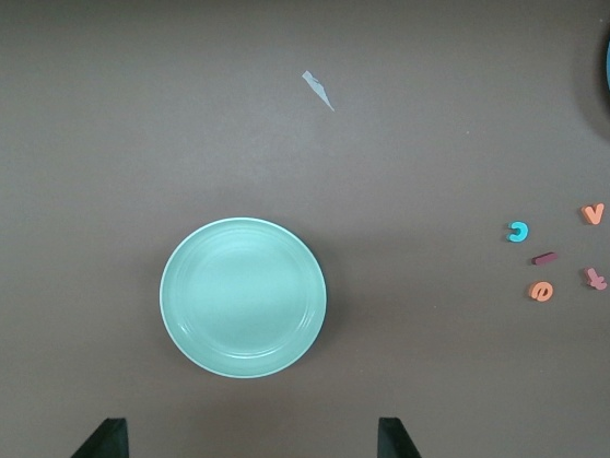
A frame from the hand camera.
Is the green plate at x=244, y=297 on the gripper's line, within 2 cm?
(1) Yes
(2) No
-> (2) No
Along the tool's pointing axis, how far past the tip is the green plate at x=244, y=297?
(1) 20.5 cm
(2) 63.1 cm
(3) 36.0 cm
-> (3) 36.0 cm
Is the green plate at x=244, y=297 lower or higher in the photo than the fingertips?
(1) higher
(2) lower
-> (1) higher
